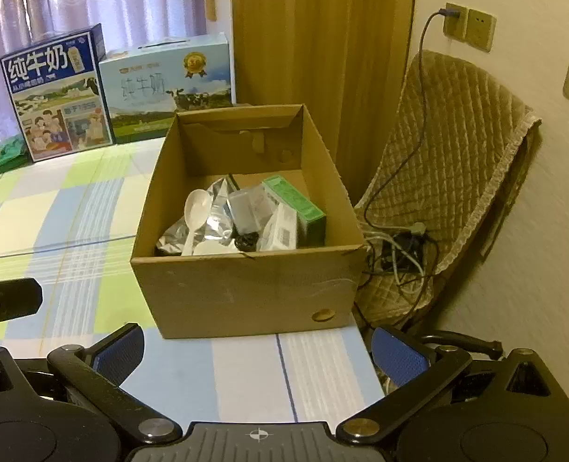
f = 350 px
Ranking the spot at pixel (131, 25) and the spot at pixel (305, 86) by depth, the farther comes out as the spot at pixel (131, 25).
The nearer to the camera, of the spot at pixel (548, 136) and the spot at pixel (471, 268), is the spot at pixel (548, 136).
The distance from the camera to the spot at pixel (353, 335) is 38.4cm.
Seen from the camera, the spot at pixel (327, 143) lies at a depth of 103.5cm.
